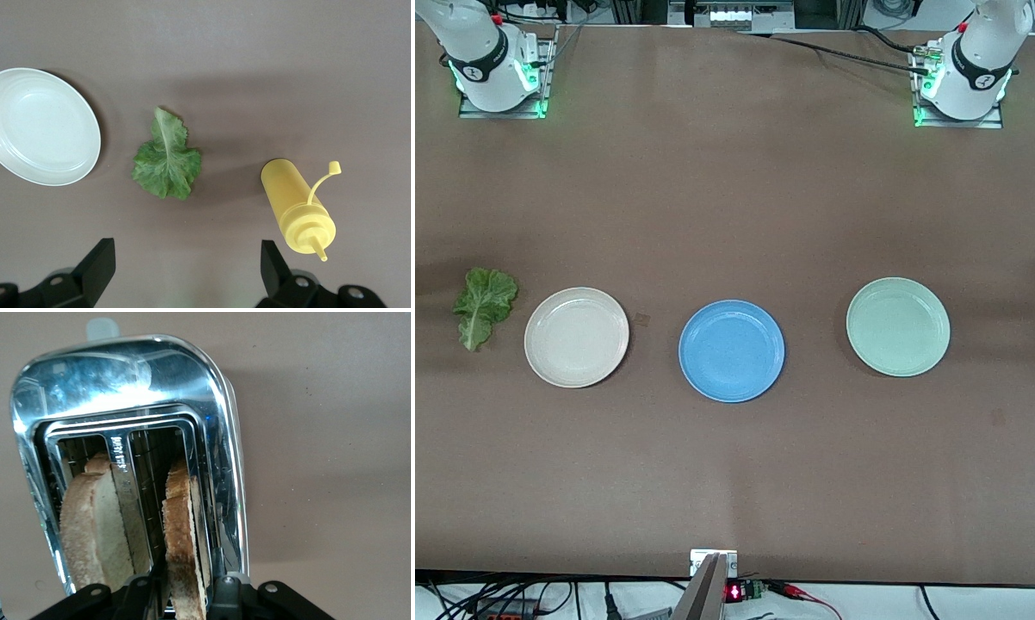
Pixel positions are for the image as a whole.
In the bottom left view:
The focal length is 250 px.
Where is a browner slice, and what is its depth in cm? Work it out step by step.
Pixel: (182, 523)
Endpoints: (165, 542), (195, 538)
Span in the image = √((195 - 165)² + (542 - 538)²) = 30 px
Real span ≈ 1.6 cm
Distance from the camera = focal length · real span / span in the image = 250 · 1.6 / 30 = 13.3 cm
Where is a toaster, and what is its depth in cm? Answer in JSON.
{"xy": [218, 408], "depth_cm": 14.9}
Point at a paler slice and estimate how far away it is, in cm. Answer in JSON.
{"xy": [89, 523], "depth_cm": 13.5}
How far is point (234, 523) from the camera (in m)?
0.169
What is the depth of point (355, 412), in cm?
30.7
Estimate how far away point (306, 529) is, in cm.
35.8
